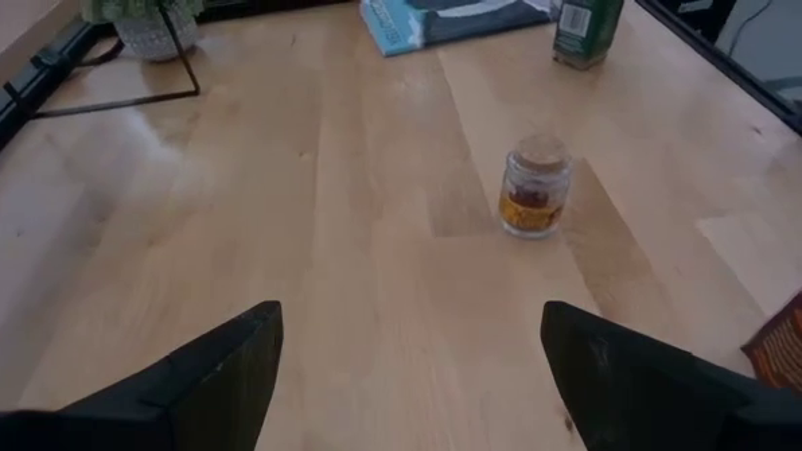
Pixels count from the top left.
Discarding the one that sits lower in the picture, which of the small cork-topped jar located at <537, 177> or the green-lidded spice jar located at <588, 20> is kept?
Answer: The green-lidded spice jar
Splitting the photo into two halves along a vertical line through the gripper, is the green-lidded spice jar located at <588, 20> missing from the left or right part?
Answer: Left
